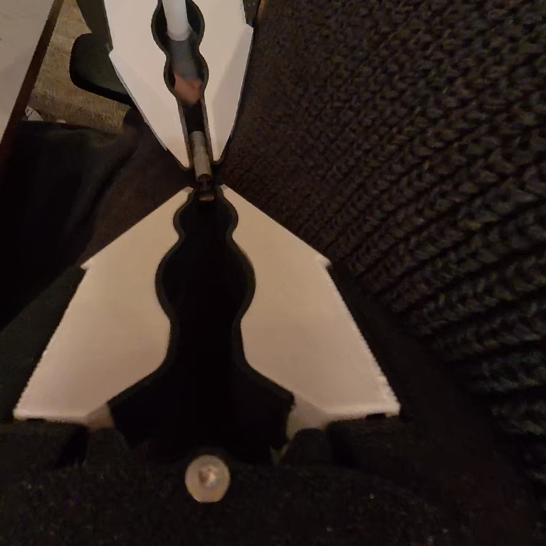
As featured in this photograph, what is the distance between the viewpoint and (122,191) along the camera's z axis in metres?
0.196

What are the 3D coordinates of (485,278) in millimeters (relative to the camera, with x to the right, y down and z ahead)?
(45, 0, 97)

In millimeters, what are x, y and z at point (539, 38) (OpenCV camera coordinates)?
(55, -51, 88)

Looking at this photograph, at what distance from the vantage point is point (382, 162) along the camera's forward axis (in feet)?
0.383

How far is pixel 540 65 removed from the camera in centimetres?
8.8

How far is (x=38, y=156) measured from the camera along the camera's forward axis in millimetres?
261

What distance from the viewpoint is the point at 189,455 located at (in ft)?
0.449

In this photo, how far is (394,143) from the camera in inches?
4.51

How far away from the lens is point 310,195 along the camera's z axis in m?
0.135

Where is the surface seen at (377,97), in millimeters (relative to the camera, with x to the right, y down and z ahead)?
(30, -54, 119)

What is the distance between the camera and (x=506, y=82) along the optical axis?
93 millimetres

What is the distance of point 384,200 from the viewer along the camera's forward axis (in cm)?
11.6
